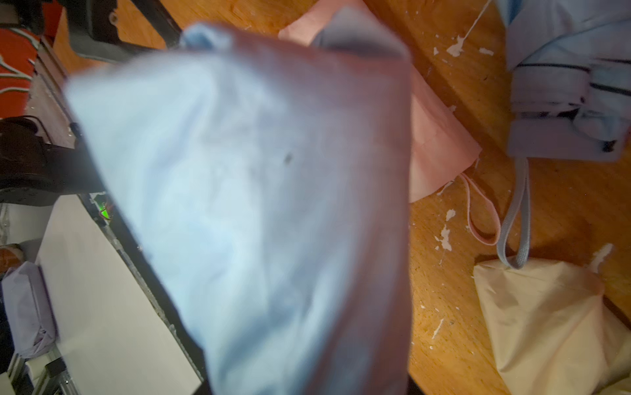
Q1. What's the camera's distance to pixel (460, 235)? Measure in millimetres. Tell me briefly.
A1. Relative to the camera, pixel (460, 235) sits at a depth of 184 millimetres.

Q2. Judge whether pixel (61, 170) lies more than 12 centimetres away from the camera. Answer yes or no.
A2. Yes

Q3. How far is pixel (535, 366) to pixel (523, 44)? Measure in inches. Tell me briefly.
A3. The straight-line distance between pixel (535, 366) and pixel (523, 44) is 7.7 inches.

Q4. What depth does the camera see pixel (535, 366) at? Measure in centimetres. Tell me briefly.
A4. The camera sees pixel (535, 366) at a depth of 14.9 centimetres.

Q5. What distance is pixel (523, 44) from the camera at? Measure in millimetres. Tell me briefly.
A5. The depth of pixel (523, 44) is 138 millimetres.

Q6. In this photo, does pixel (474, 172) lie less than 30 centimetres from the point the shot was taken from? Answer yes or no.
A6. Yes

